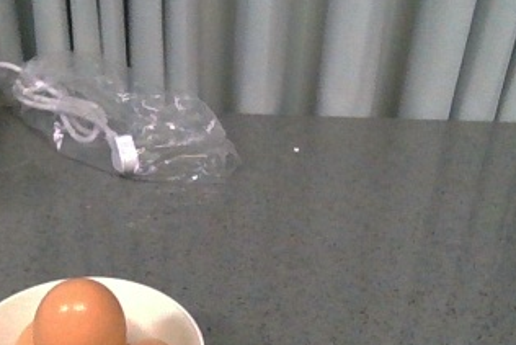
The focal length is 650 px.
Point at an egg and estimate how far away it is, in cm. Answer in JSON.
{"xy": [79, 319], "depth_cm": 29.1}
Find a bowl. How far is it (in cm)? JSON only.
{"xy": [155, 316], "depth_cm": 34.8}
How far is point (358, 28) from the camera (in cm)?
64.7
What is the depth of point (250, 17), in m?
0.655
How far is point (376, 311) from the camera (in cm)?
41.0
